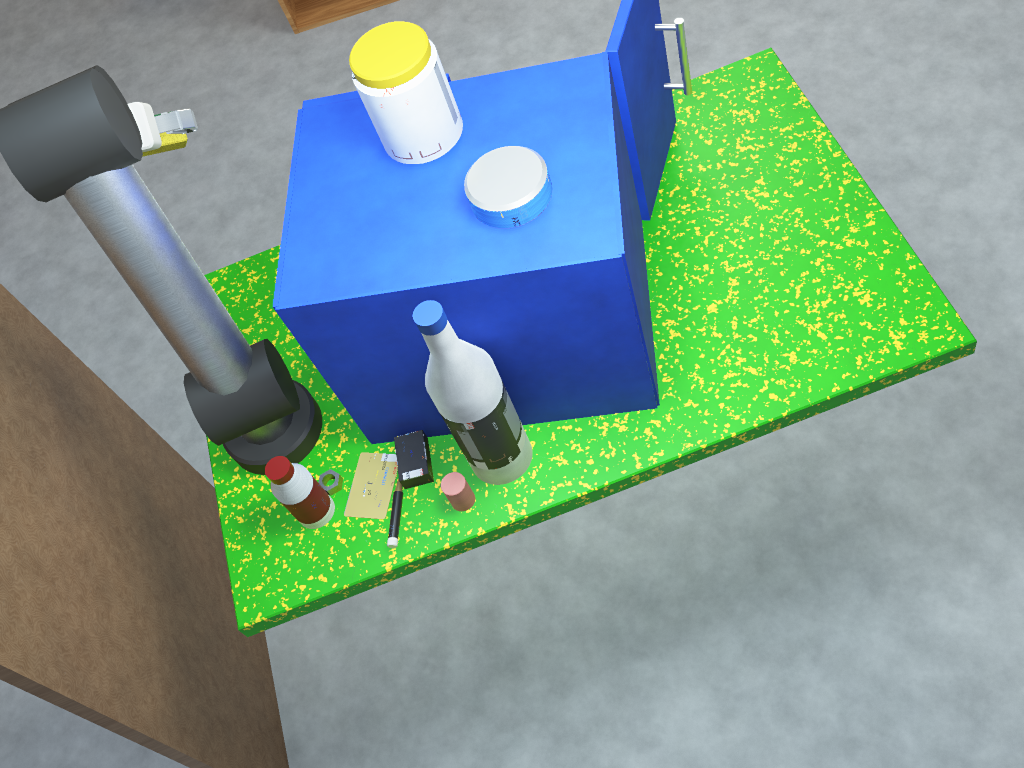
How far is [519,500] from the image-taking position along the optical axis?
1.261 metres

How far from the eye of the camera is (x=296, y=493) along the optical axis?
123.4 centimetres

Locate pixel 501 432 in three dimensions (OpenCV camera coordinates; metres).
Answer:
(-0.011, 0.053, 1.191)

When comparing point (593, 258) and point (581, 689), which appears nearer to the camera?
point (593, 258)

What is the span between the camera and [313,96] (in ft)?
8.900

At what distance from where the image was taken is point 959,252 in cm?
205.5

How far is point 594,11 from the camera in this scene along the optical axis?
2636 millimetres

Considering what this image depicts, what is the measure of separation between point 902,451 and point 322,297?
1.180 meters

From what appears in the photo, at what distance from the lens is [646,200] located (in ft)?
4.570

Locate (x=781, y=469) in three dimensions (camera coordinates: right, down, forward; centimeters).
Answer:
(47.3, 15.0, 191.1)

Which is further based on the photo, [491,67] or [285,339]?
[491,67]

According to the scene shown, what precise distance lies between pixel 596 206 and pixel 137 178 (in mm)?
467

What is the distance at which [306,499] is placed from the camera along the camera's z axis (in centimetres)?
125.0

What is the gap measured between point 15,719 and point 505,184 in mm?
1532

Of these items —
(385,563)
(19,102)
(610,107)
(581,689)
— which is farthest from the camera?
(581,689)

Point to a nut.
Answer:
(328,477)

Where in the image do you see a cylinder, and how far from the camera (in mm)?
[458,491], 1233 mm

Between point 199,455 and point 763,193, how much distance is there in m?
1.317

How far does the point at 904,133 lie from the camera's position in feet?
7.315
